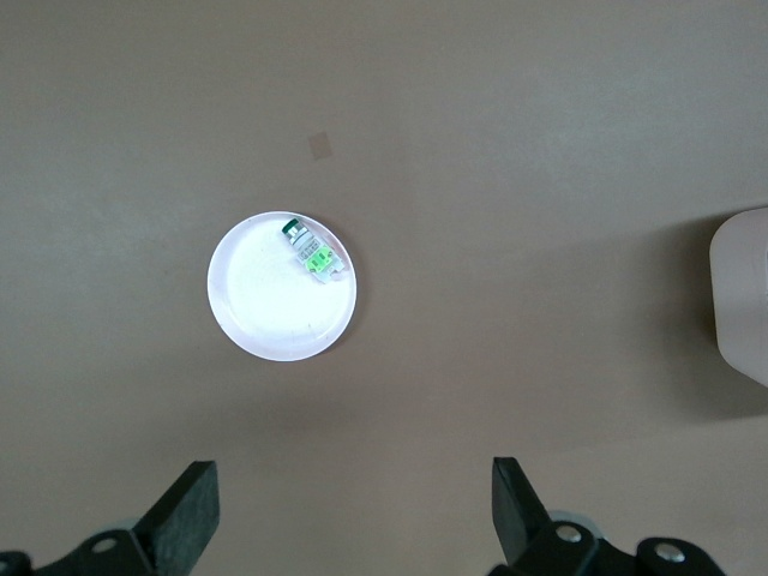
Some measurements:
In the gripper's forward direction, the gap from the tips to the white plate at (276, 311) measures 42.7 centimeters.
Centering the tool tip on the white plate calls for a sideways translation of 13.1 centimeters to the left.
